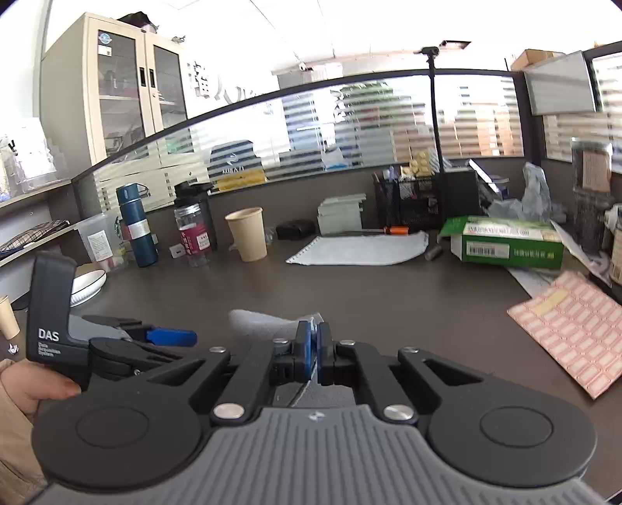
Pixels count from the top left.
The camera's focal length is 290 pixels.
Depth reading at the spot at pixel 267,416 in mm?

55 mm

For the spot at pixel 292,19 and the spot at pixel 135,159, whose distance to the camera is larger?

the spot at pixel 292,19

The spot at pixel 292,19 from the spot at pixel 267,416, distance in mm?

3740 mm

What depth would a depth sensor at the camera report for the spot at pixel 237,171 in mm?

699 mm

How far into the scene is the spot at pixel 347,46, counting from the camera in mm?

3559 mm

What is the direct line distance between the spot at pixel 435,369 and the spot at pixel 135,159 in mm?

950 mm

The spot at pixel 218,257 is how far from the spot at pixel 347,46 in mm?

4438 mm

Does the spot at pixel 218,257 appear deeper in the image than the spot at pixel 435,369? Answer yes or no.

yes

